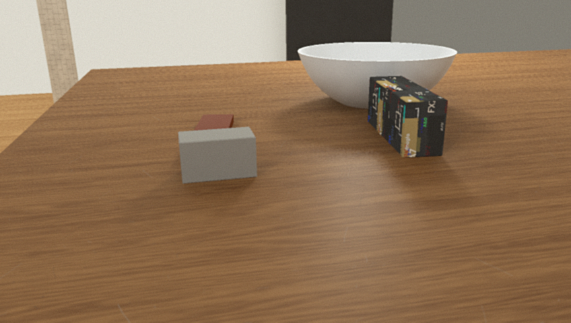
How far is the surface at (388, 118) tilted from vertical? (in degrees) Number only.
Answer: 0
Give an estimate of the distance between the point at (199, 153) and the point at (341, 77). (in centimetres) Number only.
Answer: 21
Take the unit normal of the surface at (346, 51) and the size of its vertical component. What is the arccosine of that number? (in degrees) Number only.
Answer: 69
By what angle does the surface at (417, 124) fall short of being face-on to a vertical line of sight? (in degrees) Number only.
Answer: 90
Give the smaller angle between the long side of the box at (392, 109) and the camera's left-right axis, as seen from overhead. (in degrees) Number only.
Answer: 85
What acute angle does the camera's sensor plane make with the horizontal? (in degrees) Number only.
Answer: 71
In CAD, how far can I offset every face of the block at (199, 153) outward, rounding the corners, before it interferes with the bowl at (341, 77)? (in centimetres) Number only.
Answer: 16
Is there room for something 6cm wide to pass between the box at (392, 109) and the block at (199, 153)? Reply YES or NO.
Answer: YES
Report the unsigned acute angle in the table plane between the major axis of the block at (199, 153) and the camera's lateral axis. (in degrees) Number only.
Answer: 13
